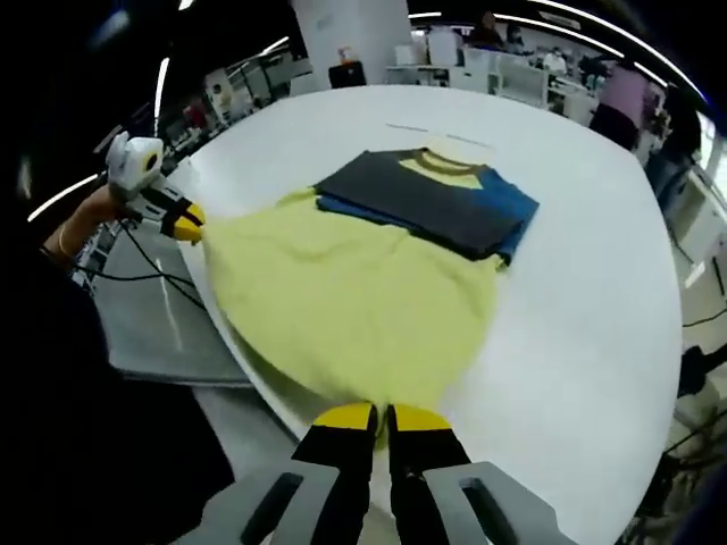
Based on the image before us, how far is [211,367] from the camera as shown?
21.4 cm

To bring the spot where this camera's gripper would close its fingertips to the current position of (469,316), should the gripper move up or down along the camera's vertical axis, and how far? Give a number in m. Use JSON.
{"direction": "up", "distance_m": 0.034}

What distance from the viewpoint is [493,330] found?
209 mm

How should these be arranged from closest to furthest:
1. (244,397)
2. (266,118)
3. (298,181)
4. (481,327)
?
1. (481,327)
2. (244,397)
3. (298,181)
4. (266,118)

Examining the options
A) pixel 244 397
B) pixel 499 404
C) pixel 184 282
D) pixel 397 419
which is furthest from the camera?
pixel 184 282

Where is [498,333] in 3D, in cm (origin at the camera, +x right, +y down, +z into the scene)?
(11.4, 3.8, 20.7)

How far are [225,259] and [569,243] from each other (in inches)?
16.79

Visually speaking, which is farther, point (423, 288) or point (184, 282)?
point (184, 282)

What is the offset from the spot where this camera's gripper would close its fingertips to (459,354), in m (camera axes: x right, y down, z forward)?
(0.059, -0.002, 0.066)

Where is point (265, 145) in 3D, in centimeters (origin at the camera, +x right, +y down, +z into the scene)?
(-37.6, -49.3, 63.3)

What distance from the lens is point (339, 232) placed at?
281 millimetres

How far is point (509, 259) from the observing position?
24.2 cm

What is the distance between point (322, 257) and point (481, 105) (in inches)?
31.30

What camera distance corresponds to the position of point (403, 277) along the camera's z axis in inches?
8.99

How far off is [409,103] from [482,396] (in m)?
0.857

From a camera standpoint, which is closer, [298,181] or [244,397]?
[244,397]

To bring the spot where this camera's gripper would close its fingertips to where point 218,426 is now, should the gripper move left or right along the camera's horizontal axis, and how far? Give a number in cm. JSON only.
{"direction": "left", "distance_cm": 17.6}

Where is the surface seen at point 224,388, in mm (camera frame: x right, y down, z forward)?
(-179, 113, 225)

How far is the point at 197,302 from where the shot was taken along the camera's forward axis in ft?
1.016

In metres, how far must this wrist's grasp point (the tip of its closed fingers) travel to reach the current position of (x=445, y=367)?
0.073

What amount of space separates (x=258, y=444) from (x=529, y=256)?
15.14 inches

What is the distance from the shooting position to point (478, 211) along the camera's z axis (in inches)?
10.77

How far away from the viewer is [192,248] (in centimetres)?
39.1

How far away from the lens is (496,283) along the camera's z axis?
0.771 feet

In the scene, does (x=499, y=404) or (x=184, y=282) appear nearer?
(x=499, y=404)

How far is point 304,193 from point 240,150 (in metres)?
0.663

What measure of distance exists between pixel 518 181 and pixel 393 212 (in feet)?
0.774
